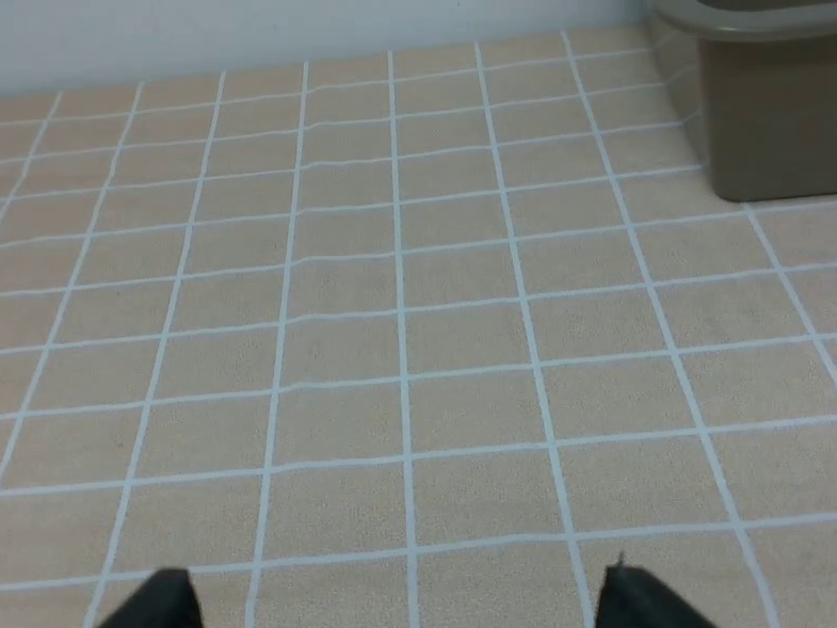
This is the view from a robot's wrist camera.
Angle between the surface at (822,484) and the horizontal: 0°
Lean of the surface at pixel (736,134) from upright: 16°
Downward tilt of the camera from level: 38°
